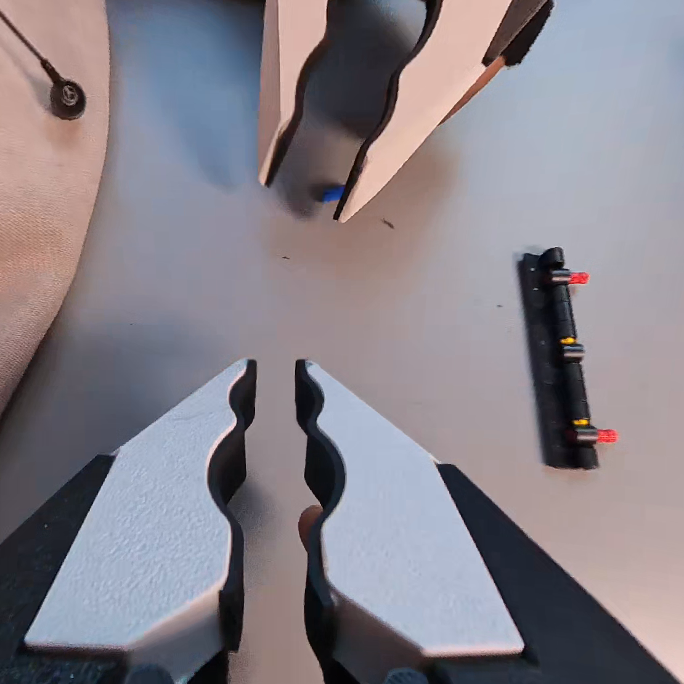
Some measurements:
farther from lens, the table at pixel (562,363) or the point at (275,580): The table at pixel (562,363)
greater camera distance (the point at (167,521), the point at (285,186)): The point at (285,186)
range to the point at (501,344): 8 inches
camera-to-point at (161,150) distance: 9 inches
